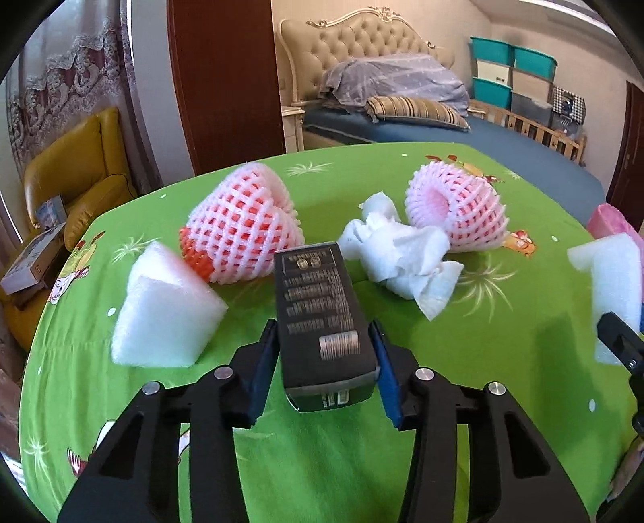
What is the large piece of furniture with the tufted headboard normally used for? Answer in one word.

Sleeping

What distance separates the green tablecloth at pixel [330, 463] from the camera, in cm? Round it.

About 10cm.

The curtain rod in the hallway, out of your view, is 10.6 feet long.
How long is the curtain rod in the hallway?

10.6 feet

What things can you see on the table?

There are a small black box, white foam pieces, foam net sleeves and a crumpled white tissue on the table.

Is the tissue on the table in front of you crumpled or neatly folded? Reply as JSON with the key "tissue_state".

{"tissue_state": "crumpled"}

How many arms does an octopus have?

An octopus has eight arms.

How far does the black box at pixel [322, 306] lie from the point of view of this shot, in cm? Round it.

About 12cm.

